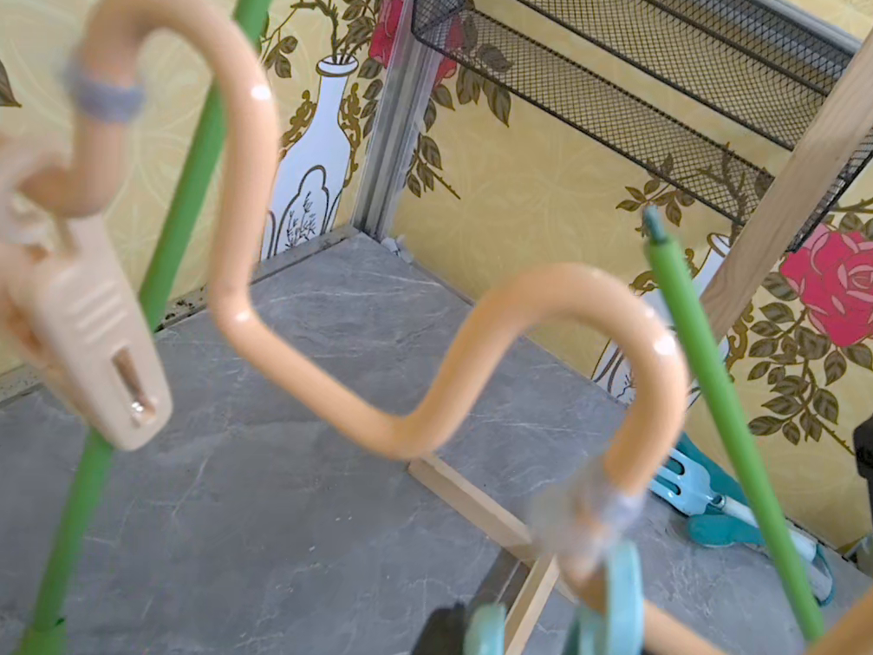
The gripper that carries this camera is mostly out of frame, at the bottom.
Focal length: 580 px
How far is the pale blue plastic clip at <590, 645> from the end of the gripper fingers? 0.8 inches.
